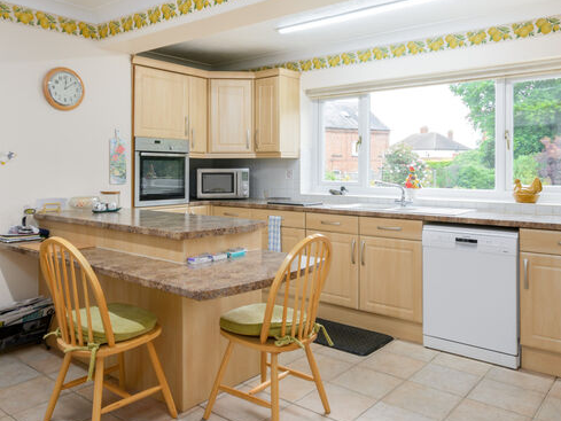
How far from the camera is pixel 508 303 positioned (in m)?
3.29

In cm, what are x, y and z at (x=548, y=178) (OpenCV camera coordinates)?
(202, -26, 381)

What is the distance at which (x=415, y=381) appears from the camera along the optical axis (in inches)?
123

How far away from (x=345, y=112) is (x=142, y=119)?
6.45ft

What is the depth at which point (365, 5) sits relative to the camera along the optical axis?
11.3 feet

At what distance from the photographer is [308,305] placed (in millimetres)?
2490

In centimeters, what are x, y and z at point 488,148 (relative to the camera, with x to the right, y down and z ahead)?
(168, -52, 408)

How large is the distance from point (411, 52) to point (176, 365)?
313 centimetres

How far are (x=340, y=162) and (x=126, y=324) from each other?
306 cm

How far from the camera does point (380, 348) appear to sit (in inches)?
145

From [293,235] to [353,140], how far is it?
1.20 metres

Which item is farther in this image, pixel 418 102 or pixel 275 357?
pixel 418 102

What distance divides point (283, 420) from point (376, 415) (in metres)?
0.48

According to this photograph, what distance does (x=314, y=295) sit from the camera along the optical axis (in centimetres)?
241

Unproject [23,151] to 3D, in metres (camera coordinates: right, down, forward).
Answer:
(-1.85, -0.43, 3.56)

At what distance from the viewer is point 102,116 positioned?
4034 millimetres

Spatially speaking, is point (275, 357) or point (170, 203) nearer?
point (275, 357)

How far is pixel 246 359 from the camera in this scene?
9.97 feet

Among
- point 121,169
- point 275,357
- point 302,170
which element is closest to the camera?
point 275,357

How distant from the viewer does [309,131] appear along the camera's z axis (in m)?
5.12

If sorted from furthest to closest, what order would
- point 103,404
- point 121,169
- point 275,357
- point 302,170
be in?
point 302,170
point 121,169
point 103,404
point 275,357

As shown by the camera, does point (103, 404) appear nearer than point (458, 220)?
Yes

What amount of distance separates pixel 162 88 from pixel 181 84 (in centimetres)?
24
